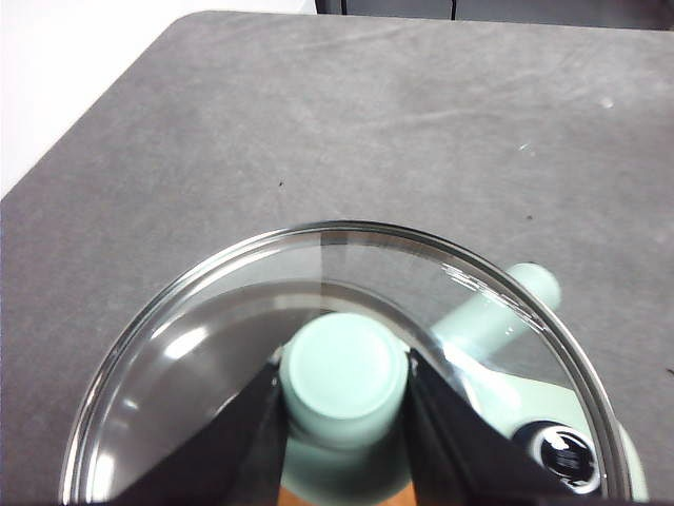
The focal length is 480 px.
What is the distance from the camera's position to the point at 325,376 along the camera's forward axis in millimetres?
106

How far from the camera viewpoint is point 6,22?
485 millimetres

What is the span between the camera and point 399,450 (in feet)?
0.370

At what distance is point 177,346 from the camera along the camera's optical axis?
0.543ft

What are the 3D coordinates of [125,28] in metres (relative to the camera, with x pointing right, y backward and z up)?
(-0.301, -0.661, 0.309)

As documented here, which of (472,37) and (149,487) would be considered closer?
(149,487)

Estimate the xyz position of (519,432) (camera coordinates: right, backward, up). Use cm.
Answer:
(9.0, -24.7, -9.2)

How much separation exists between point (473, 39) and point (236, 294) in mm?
600

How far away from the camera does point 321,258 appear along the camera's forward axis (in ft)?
0.622

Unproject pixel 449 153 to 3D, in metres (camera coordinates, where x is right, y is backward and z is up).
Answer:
(0.110, -0.503, 0.105)

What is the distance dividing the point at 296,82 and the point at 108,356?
521 mm

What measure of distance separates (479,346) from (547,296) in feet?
0.319

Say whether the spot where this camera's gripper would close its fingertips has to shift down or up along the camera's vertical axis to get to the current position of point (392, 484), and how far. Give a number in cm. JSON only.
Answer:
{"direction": "down", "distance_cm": 2.5}

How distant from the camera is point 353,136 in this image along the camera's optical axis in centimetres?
53.3

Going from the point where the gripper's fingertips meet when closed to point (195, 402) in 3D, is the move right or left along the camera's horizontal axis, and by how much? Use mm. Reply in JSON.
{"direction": "left", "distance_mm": 50}

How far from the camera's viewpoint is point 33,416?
1.136 ft

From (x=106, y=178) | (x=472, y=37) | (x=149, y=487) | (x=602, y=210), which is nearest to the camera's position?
(x=149, y=487)

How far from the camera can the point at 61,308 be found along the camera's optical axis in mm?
408

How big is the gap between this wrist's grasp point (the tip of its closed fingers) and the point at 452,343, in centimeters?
5.9

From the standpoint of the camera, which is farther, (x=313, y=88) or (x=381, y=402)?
(x=313, y=88)

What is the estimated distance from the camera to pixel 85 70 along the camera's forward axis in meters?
0.599

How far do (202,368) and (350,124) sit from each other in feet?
1.406

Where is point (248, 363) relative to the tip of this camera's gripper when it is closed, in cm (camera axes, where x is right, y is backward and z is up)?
(-3.5, -4.7, -0.9)

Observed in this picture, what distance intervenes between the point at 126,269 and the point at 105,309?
43 mm

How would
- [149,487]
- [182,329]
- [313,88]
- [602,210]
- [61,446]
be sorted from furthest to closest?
[313,88]
[602,210]
[61,446]
[182,329]
[149,487]

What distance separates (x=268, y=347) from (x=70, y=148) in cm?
50.2
